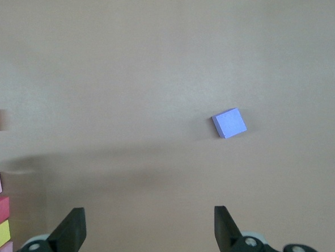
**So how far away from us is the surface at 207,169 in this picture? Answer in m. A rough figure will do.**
0.62 meters.

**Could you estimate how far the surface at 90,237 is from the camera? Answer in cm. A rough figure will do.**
63 centimeters.

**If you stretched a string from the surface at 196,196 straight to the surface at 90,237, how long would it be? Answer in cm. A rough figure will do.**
33 centimeters.

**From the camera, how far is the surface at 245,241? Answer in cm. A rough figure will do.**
10 centimeters.

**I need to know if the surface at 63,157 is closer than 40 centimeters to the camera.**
No.

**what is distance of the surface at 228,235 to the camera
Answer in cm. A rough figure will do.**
12 centimeters.

